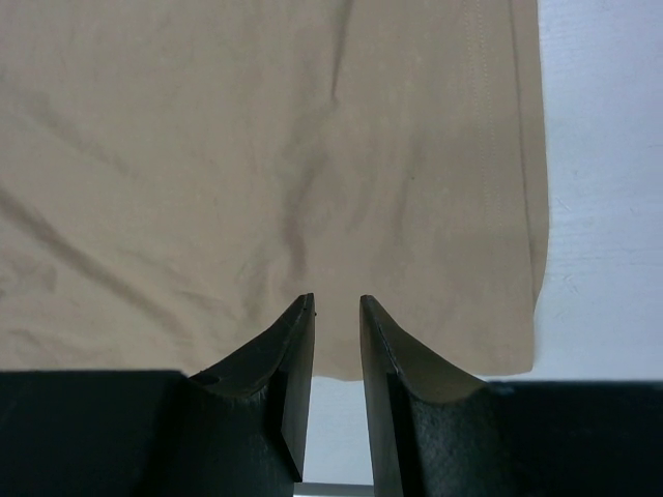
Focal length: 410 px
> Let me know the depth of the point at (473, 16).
About 210 mm.
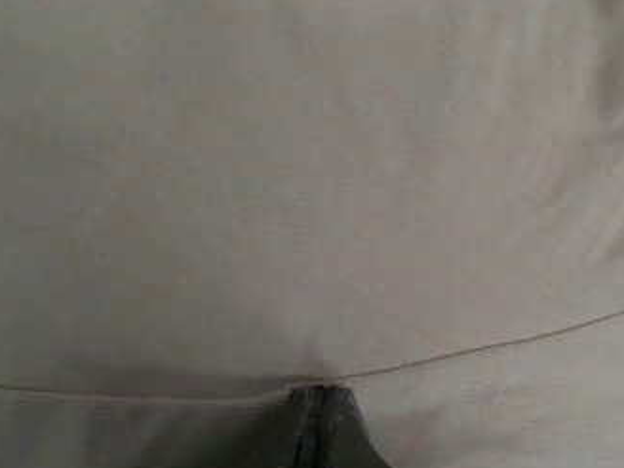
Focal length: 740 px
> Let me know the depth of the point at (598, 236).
About 158 mm.
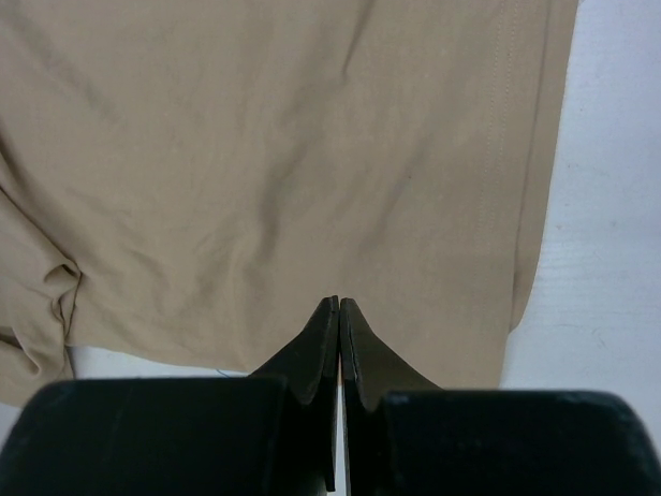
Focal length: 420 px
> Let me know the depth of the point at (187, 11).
About 229 mm.
